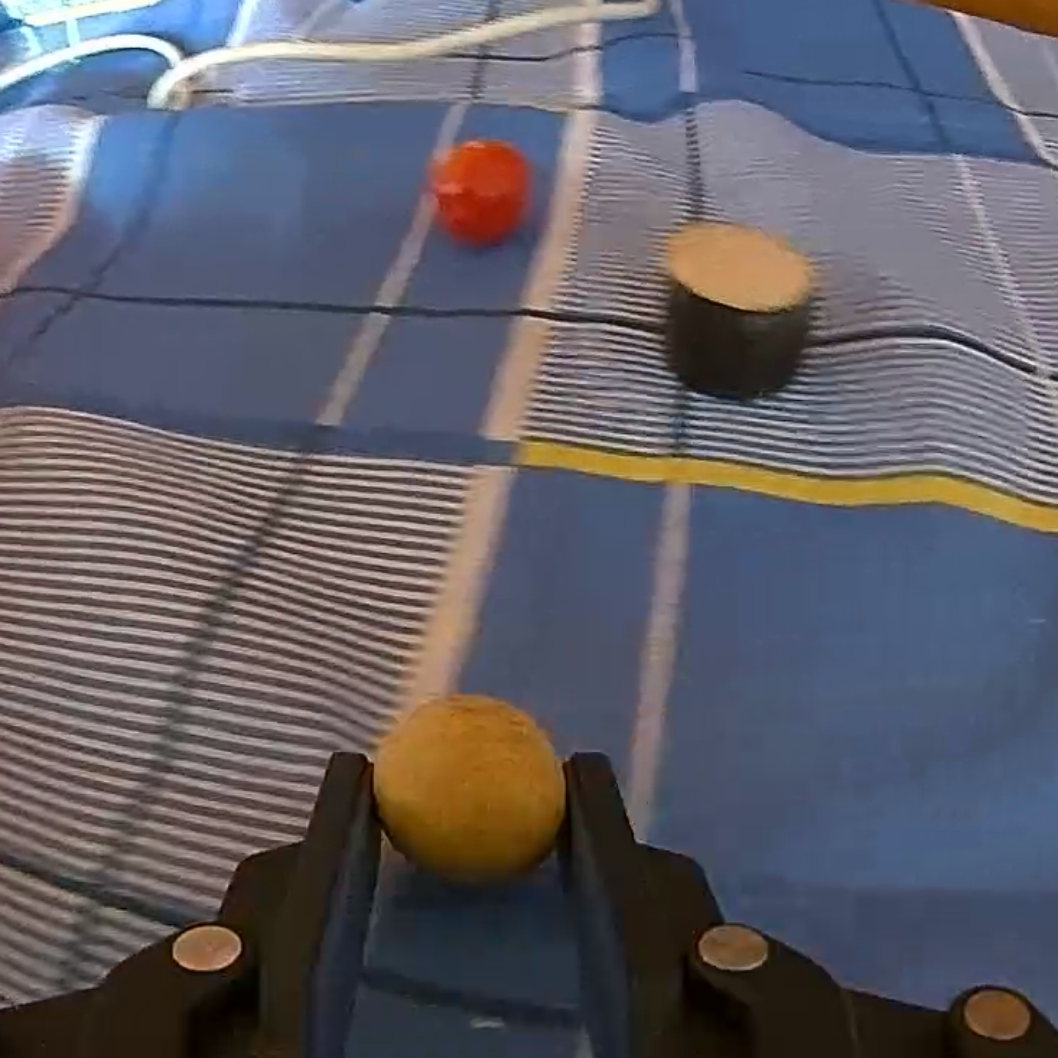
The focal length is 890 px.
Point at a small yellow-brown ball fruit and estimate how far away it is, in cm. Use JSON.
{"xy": [472, 787], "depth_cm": 10.4}
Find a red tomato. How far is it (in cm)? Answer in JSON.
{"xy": [482, 192], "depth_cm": 21.9}
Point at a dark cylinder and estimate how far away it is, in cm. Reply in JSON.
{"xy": [739, 329], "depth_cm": 17.2}
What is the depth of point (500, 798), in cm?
10.4
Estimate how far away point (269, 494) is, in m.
0.182
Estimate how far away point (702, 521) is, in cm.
16.6
